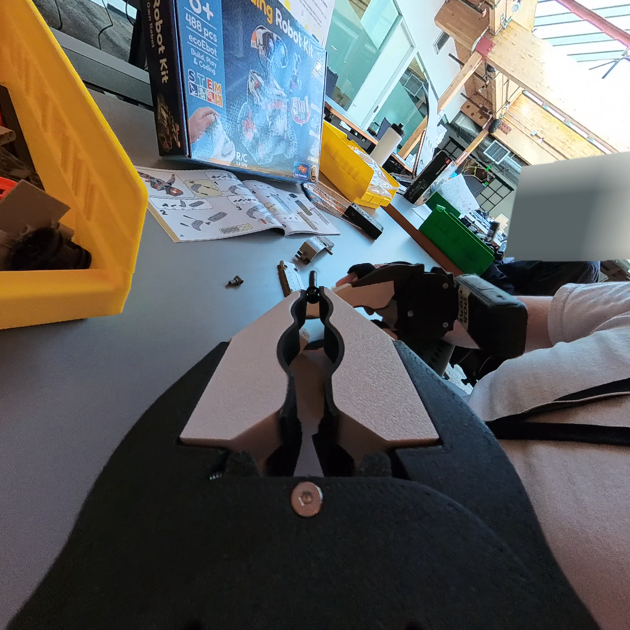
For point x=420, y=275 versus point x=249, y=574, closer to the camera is point x=249, y=574.
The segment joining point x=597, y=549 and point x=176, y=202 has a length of 45.1 cm.
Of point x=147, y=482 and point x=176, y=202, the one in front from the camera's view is point x=147, y=482.
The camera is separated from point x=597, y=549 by 16.0 cm.
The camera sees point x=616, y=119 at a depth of 419.4 cm.
